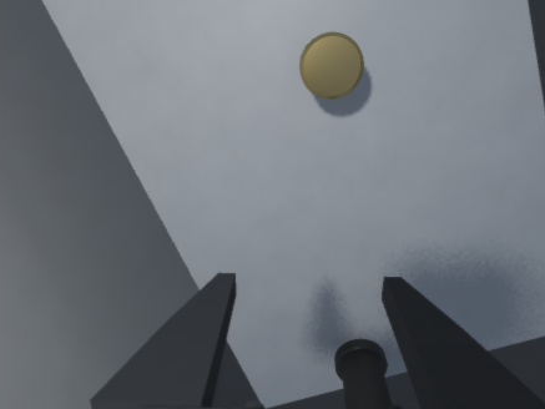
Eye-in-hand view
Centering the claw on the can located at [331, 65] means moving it 3 centimeters right and 8 centimeters up.
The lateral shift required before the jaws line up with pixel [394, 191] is 15 centimeters right.
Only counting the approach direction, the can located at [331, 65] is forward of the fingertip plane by 26 centimeters.
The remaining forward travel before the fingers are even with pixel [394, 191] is 39 centimeters.
